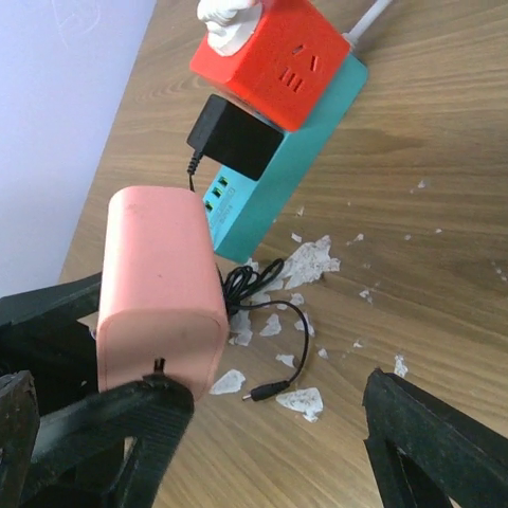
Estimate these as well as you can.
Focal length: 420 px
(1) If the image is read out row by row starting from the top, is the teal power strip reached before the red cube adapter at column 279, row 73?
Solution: No.
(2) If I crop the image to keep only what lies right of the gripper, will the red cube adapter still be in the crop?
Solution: Yes.
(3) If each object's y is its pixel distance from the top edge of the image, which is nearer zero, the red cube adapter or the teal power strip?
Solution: The red cube adapter.
